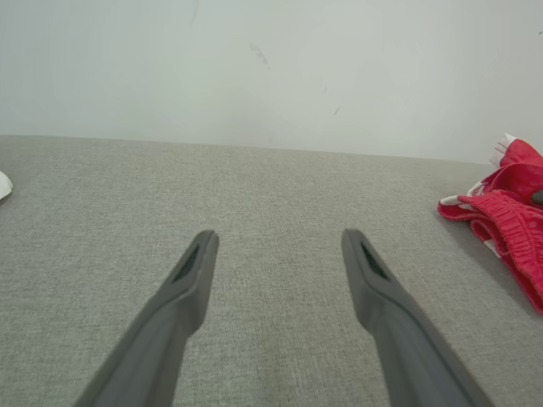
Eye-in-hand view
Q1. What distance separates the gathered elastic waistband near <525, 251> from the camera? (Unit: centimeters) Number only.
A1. 21.5

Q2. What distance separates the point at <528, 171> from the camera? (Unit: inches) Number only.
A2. 9.4

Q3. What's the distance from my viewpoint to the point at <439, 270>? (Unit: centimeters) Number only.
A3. 23.1

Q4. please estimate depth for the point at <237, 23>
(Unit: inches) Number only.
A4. 18.8

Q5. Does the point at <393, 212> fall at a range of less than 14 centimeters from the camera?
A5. no

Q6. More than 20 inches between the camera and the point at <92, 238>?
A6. no

